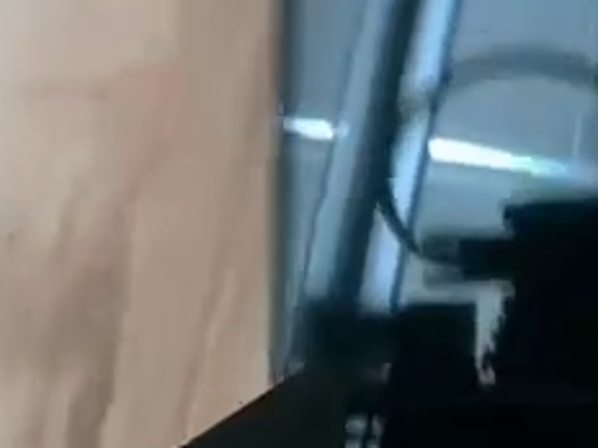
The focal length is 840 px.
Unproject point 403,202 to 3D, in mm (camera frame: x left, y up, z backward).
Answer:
(-23, 5, -179)

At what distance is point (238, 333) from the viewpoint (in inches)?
7.68

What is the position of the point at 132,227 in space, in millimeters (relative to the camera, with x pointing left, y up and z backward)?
(37, -1, -204)

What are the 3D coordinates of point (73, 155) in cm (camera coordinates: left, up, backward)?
(5.1, 1.6, -20.9)

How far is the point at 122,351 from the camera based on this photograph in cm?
20.3

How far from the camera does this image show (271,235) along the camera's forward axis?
0.192 m

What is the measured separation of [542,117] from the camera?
0.174 m

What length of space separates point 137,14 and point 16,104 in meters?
0.036

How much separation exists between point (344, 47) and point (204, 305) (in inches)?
2.61

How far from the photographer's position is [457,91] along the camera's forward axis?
0.178m

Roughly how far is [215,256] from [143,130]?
0.034m

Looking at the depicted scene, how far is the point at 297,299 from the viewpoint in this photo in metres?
0.185

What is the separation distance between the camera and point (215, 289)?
19.7cm

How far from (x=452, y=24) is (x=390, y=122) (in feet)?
0.082

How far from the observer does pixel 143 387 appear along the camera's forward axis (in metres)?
0.201

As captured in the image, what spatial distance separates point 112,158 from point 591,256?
0.112 meters

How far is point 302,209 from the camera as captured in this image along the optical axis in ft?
0.609

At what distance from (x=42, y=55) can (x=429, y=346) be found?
0.115m
